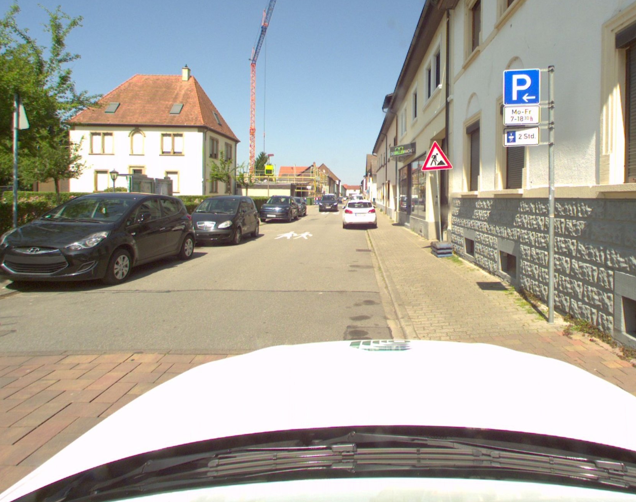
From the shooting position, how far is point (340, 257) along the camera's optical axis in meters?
9.98

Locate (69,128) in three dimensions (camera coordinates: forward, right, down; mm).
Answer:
(9850, -5981, -3014)

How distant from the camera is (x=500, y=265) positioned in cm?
644

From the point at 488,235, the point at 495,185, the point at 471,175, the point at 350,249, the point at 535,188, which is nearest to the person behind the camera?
the point at 535,188

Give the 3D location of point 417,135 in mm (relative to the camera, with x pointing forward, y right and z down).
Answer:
(14967, 4232, -4836)

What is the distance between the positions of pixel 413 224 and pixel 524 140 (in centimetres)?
1265

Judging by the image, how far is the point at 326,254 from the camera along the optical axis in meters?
10.7

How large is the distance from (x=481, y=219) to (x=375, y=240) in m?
6.86

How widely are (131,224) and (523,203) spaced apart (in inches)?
279

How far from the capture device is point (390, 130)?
2816 centimetres

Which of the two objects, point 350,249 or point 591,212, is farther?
point 350,249

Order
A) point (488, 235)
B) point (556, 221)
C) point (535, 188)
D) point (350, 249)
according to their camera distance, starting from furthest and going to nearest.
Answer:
1. point (350, 249)
2. point (488, 235)
3. point (535, 188)
4. point (556, 221)

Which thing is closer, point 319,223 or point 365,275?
point 365,275

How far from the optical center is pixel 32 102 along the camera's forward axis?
29.9ft

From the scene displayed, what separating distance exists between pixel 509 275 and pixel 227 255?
7267mm

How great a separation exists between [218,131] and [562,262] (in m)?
38.4

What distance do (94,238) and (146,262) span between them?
1.17 meters

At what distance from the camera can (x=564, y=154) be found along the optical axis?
4182 millimetres

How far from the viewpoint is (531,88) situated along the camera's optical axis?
393 centimetres

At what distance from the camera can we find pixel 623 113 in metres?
3.27

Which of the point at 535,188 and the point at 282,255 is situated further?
the point at 282,255

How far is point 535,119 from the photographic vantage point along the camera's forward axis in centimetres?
482

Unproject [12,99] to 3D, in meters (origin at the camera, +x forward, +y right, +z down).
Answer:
(8.62, -6.37, -3.22)
